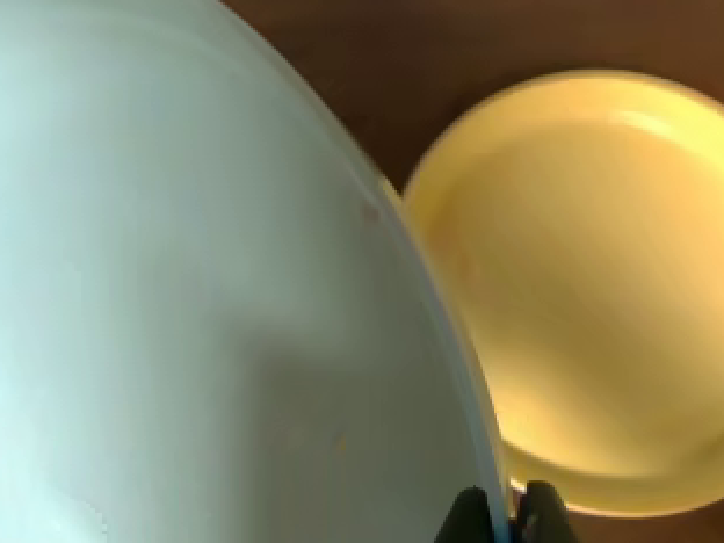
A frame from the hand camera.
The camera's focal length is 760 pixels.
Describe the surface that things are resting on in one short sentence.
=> They are on a dark brown surface that looks like a wooden table.
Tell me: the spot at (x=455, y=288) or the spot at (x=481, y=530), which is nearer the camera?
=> The spot at (x=481, y=530) is closer.
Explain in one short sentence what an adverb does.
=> An adverb modifies a verb, an adjective or another adverb, often saying how, when or where.
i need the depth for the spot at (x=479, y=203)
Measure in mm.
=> Maybe 323 millimeters.
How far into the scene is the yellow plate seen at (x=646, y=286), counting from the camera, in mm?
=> 311 millimeters.
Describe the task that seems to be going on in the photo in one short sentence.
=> The gripper seems to be holding or grasping a piece of round dishware by its rim.
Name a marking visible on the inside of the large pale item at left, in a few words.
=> A few small, faint spots
